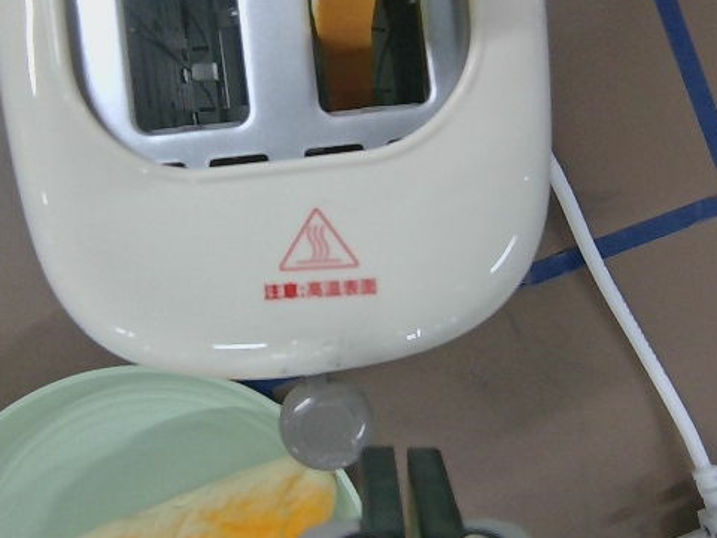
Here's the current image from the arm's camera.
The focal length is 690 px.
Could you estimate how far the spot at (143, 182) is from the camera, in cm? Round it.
15 centimetres
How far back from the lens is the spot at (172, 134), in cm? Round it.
16 centimetres
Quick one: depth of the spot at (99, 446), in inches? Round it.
12 inches
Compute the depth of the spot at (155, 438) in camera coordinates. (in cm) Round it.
31 centimetres
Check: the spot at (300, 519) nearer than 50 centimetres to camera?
yes
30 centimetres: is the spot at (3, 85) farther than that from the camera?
no
